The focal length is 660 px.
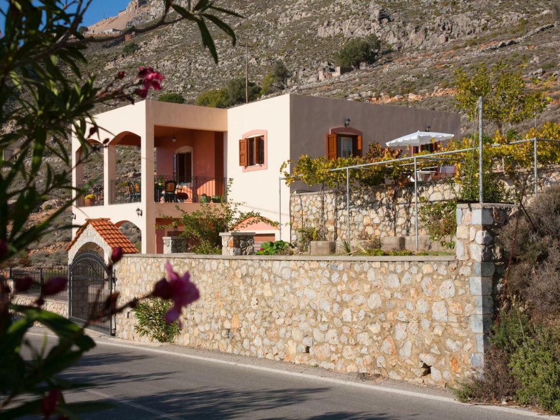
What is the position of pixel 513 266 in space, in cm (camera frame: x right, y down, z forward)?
(348, 84, 992)

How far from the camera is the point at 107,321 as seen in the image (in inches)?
774

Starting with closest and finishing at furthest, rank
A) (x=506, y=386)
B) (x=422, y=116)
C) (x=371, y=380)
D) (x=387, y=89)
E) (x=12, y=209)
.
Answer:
(x=12, y=209)
(x=506, y=386)
(x=371, y=380)
(x=422, y=116)
(x=387, y=89)

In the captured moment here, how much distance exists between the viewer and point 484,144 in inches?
614

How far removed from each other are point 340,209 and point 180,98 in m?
51.2

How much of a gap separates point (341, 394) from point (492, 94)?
13.2 metres

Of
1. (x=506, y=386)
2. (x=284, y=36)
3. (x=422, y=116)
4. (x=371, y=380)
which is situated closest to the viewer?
(x=506, y=386)

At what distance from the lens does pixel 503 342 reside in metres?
9.51

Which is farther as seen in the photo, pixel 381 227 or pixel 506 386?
pixel 381 227

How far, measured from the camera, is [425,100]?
47004mm

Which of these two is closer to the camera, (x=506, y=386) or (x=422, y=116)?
(x=506, y=386)

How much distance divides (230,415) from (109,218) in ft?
56.2

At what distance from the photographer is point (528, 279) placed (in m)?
9.78

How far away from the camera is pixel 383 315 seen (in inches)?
447

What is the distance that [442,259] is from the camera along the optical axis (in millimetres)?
10305

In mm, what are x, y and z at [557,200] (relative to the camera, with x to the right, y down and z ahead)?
(4253, -151, 10220)

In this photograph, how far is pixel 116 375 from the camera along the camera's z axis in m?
11.8

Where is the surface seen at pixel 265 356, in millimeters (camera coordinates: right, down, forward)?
(-312, 3087, 14006)

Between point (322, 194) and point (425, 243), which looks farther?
point (322, 194)

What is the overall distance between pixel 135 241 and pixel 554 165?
27.5 metres

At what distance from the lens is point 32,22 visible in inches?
126

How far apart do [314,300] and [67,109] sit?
9.67m

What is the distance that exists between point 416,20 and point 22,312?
7101 cm
